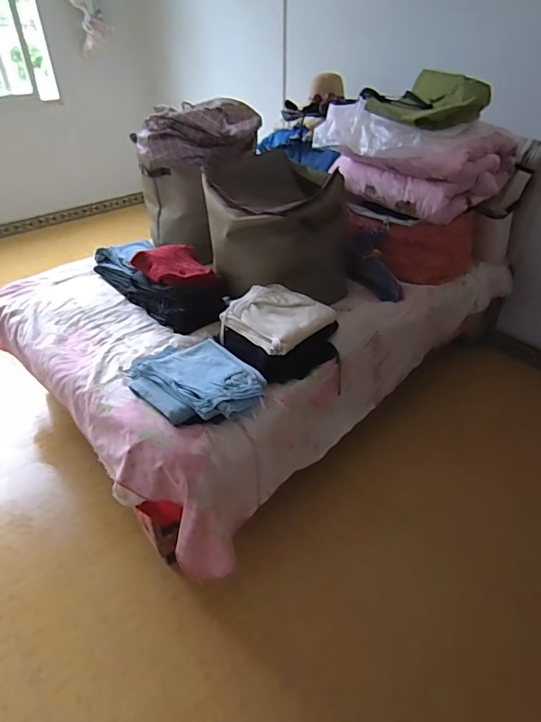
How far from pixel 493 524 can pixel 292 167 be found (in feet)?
5.464

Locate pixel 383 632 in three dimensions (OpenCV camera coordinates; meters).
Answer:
(0.360, 0.863, 1.440)

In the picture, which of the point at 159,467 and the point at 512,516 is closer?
the point at 159,467

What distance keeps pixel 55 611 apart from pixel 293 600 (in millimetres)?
761

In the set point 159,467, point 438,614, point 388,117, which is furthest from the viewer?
point 388,117

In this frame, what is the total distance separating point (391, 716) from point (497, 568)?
2.233ft

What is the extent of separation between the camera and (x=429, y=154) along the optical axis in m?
1.588

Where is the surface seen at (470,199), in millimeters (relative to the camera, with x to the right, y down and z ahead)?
(794, -642, 1797)

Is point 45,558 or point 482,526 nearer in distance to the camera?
point 45,558

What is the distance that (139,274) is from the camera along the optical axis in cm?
176.6

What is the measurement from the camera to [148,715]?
120.9 centimetres

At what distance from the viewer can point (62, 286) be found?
75.69 inches

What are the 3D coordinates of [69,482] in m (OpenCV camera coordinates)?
(-0.834, 0.501, 1.876)

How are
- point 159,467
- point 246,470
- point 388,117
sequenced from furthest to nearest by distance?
1. point 388,117
2. point 246,470
3. point 159,467

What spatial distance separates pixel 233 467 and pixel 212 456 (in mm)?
96

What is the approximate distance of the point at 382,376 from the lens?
1817 mm

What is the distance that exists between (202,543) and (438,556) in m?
0.942

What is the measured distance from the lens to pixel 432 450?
2205mm

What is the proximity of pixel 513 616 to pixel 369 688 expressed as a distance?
1.722 feet

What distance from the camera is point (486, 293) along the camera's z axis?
2.149 m

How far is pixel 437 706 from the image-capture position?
1219mm

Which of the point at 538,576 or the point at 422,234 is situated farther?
the point at 422,234

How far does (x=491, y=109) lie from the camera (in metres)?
2.398
